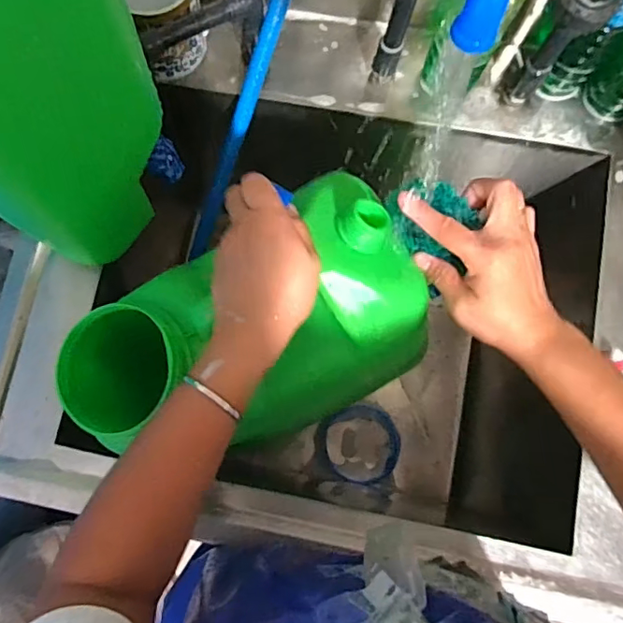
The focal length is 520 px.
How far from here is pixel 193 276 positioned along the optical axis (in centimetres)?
47.0

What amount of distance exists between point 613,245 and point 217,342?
1.481ft

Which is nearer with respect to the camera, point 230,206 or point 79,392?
point 230,206

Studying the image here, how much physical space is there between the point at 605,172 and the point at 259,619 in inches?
22.75

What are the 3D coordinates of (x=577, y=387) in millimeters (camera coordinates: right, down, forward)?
(187, 56, 397)

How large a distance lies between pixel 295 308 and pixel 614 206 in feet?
1.363

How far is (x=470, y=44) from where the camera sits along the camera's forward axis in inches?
9.98

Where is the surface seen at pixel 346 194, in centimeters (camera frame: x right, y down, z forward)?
(2.6, -9.7, 44.9)

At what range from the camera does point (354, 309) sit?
0.417 meters

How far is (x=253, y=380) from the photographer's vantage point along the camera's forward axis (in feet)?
1.204

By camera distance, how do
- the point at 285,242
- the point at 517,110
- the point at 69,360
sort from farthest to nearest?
the point at 517,110
the point at 69,360
the point at 285,242

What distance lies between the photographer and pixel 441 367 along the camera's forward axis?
90.1 centimetres

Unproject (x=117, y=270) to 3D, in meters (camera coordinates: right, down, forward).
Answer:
(-0.298, -0.061, 0.770)

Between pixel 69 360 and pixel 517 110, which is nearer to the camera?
pixel 69 360

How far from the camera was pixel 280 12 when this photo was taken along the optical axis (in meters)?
0.548

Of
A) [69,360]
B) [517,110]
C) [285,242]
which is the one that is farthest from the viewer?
[517,110]

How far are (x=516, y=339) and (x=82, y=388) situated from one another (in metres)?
0.367

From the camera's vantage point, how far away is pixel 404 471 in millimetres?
875

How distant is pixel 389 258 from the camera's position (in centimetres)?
42.6

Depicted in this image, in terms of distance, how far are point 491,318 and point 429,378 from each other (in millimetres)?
502

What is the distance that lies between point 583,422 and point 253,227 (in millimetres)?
275

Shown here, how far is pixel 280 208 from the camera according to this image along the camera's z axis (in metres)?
0.384

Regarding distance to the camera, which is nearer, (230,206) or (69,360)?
(230,206)
